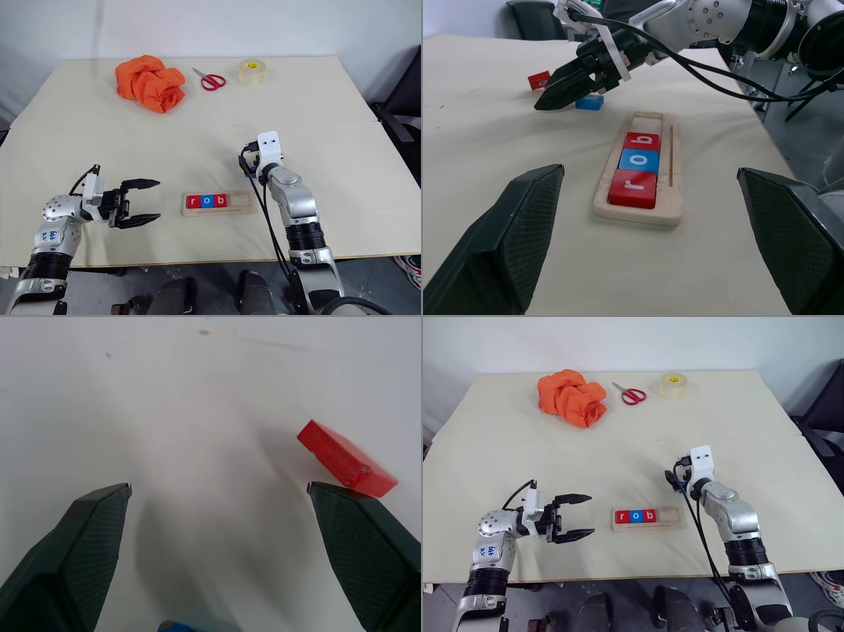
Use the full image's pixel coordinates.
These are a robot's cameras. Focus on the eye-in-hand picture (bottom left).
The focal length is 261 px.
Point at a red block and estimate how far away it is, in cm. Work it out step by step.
Position in the image: (345, 457)
Opposite edges: (303, 427), (384, 494)
Span in the image = sqrt((384 - 303)^2 + (494 - 427)^2) = 105 px
Physical span ≈ 3.9 cm
Depth = focal length * physical span / span in the image = 261 * 3.9 / 105 = 9.7 cm
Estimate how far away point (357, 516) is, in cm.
7.1
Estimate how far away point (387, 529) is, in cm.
6.3
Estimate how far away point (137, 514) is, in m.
0.109
